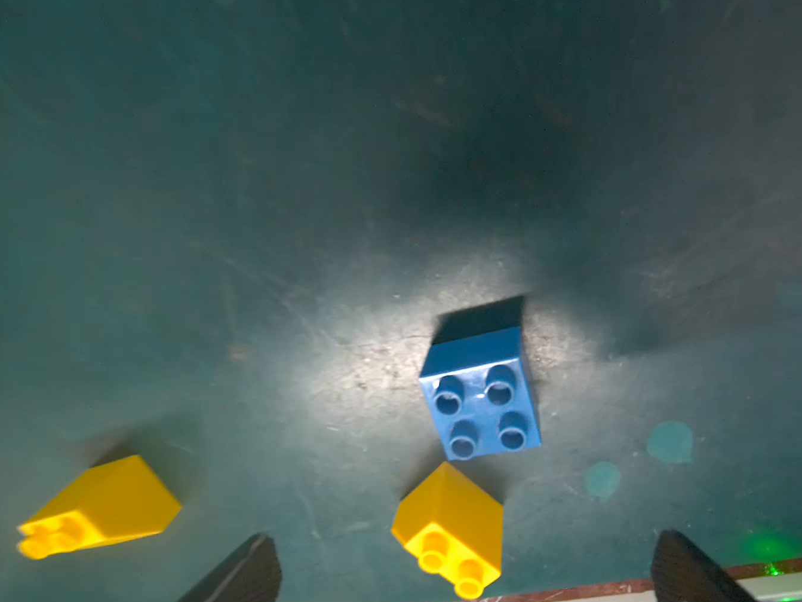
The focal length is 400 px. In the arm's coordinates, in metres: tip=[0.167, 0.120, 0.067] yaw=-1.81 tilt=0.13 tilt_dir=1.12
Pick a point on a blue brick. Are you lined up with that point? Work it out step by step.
Blue brick: at (480, 391)
Where the gripper would land: (472, 449)
Gap right in the picture ≈ 0.002 m
Gap up in the picture ≈ 0.018 m
Picture right, in the arm's axes = (cos(yaw), sin(yaw)) = (cos(-1.81), sin(-1.81)) = (-0.237, -0.972)
Picture up, in the arm's axes = (-sin(yaw), cos(yaw)) = (0.972, -0.237)
Move = gap right * picture right + gap up * picture up = 0.002 * (-0.237, -0.972) + 0.018 * (0.972, -0.237) = (0.017, -0.006) m
Goal = tip + move = (0.167, 0.120) + (0.017, -0.006) = (0.184, 0.114) m
Distance to move = sqrt(0.017^2 + (-0.006)^2) = 0.018 m
Lined up (within 0.02 m)? 0.018 < 0.02, so yes
